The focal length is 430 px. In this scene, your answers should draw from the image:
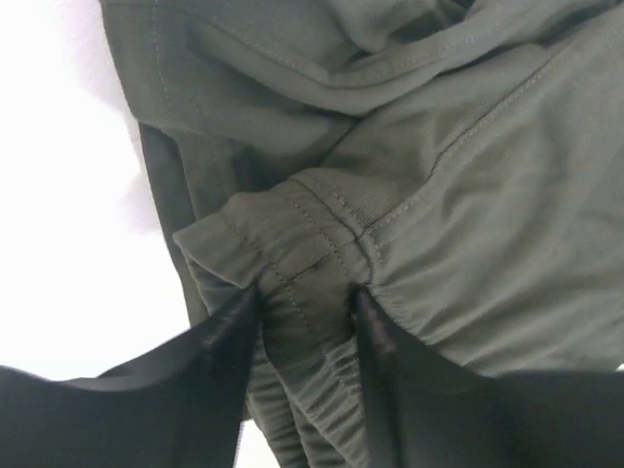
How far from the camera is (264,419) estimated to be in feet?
0.487

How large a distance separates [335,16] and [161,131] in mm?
67

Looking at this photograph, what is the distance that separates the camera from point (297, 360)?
131 mm

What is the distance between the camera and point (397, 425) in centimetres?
6.1

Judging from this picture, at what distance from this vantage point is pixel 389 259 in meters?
0.136

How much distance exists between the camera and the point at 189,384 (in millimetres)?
71

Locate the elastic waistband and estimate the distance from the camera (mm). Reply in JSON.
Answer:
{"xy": [302, 272], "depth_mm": 125}

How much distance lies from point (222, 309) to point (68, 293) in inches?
3.15

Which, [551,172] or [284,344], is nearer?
[284,344]

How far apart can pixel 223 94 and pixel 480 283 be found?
12.3 cm

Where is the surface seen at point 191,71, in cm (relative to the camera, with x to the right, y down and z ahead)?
(-3.6, -4.9, 12.9)

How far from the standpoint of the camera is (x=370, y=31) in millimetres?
138

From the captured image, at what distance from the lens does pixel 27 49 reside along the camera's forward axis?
131 millimetres

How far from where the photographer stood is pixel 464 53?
141 millimetres

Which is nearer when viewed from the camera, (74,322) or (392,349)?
(392,349)

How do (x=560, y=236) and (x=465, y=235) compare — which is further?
(x=560, y=236)

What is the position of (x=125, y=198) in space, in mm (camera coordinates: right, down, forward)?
(-68, -13, 158)

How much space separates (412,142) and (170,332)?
0.127m
